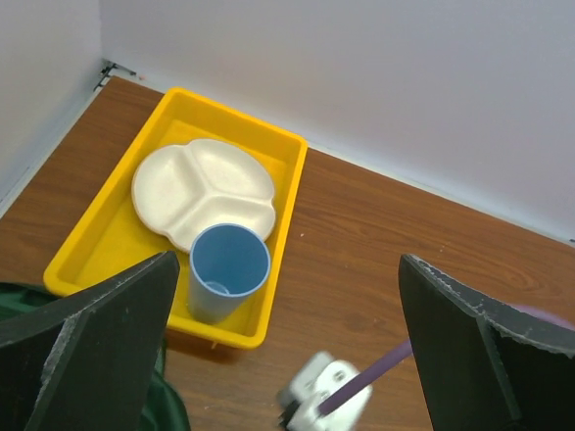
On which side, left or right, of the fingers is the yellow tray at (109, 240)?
left
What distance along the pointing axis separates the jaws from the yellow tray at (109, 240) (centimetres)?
21.3 centimetres
